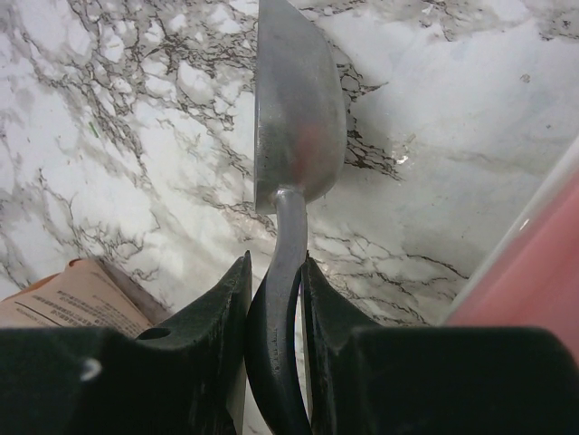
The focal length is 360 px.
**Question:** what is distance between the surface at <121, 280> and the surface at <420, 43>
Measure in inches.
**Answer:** 11.7 in

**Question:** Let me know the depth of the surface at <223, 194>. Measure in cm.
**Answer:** 26.5 cm

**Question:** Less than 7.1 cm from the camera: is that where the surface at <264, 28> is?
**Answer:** No

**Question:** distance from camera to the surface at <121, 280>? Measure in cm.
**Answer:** 31.5 cm

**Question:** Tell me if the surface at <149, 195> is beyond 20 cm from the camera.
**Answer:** Yes

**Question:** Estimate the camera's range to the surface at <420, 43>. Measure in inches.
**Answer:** 8.0 in

